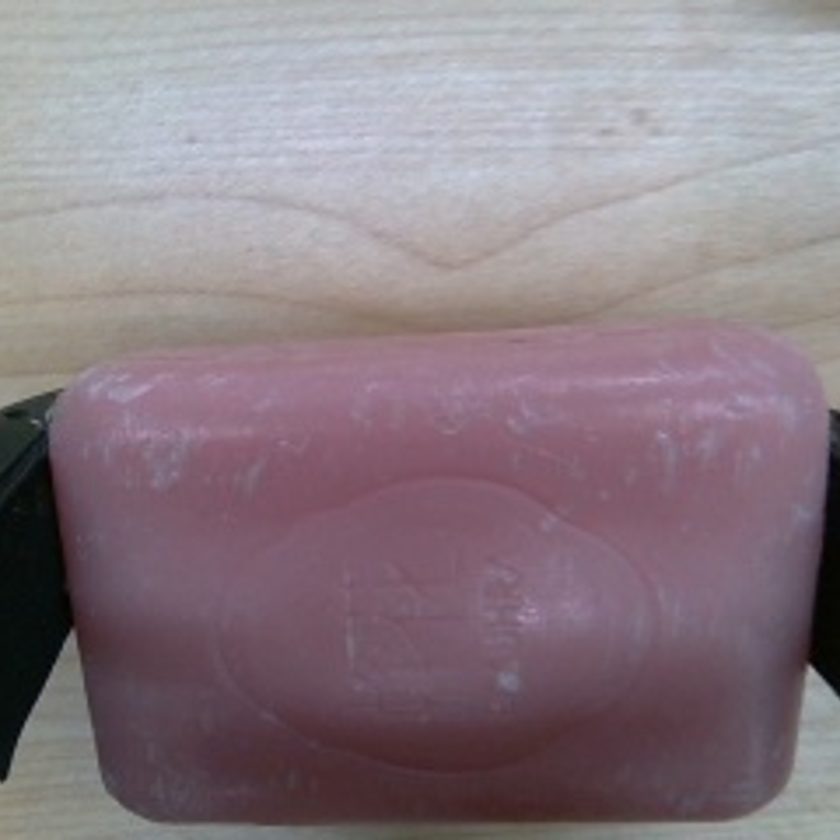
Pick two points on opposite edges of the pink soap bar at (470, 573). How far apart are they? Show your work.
True span ≈ 7.6 cm
Edge pixels: (73, 578), (814, 569)
Span in the image = √((814 - 73)² + (578 - 569)²) = 741 px
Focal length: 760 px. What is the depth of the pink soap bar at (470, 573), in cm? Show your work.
Depth = focal length · true span / span in the image = 760 · 7.6 / 741 = 7.8 cm
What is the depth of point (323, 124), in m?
0.108
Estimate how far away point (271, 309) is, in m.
0.112
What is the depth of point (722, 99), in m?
0.105
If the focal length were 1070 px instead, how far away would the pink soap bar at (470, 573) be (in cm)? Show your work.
Depth = focal length · true span / span in the image = 1070 · 7.6 / 741 = 11.0 cm
